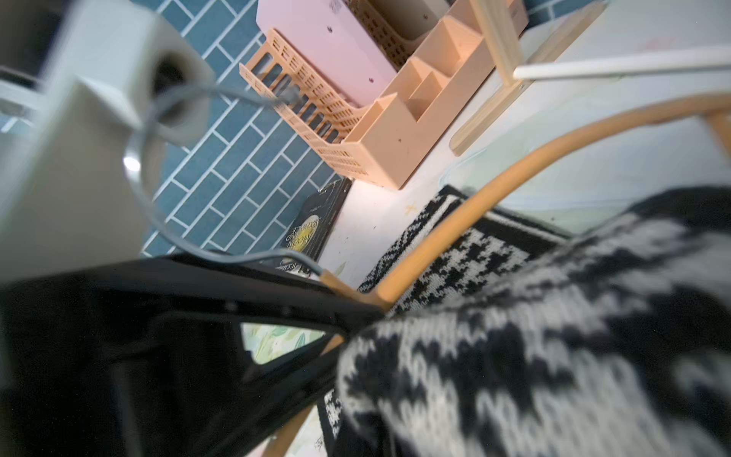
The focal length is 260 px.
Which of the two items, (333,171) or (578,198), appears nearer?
(578,198)

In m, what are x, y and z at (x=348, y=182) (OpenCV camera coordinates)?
(-0.042, -0.105, 0.533)

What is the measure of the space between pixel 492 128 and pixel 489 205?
0.281 metres

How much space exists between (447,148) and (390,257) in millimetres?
192

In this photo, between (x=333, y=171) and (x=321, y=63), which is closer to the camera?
(x=321, y=63)

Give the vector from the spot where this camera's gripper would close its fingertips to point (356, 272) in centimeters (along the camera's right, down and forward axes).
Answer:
(-1.8, -0.6, 24.7)

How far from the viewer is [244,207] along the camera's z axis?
60.4cm

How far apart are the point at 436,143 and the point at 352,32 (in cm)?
19.2

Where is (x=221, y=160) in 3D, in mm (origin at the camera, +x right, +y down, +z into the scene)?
(-322, -155, 558)

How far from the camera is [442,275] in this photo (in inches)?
8.35

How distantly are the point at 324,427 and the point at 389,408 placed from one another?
0.200m

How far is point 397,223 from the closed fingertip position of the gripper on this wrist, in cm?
26.1

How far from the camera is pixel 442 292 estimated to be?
0.203m

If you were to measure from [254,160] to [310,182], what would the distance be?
0.446 ft

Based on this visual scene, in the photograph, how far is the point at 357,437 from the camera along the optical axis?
0.212ft

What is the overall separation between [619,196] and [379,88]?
1.201 feet

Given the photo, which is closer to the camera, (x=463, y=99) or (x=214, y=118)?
(x=463, y=99)

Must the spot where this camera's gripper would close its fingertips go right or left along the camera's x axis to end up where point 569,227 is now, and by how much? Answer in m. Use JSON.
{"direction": "right", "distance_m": 0.147}

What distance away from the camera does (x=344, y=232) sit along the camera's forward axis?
0.435 m

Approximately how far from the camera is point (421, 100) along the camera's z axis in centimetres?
38.5

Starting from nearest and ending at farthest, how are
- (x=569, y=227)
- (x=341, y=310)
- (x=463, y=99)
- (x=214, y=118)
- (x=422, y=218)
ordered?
(x=341, y=310)
(x=569, y=227)
(x=422, y=218)
(x=463, y=99)
(x=214, y=118)

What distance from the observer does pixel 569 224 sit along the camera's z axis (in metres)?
0.191

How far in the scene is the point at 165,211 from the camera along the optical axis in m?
0.543

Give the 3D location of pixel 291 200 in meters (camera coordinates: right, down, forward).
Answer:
(-0.195, -0.084, 0.642)

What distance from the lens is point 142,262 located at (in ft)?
0.242

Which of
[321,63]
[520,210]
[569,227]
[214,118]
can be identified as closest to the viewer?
[569,227]

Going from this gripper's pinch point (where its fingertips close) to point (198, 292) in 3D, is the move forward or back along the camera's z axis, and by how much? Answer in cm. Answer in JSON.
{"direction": "back", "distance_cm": 2.5}
